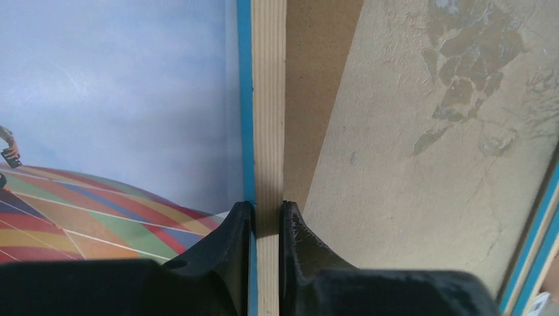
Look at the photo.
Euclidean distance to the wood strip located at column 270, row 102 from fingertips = 5.5cm
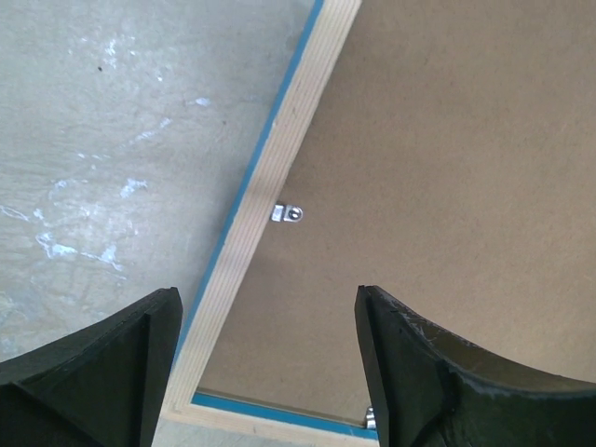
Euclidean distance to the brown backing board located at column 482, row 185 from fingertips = 13.8cm
